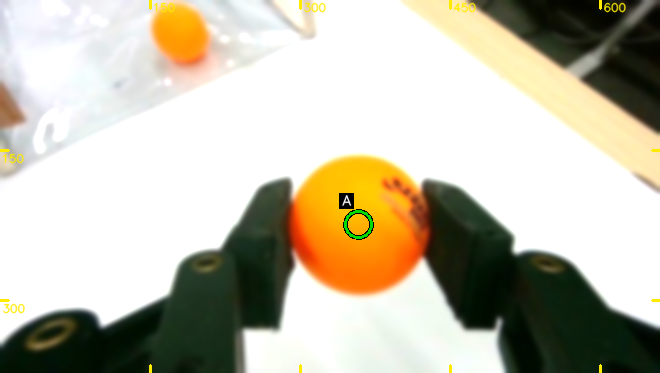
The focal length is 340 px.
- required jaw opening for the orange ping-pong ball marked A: 3.3 centimetres
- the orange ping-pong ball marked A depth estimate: 7.0 centimetres
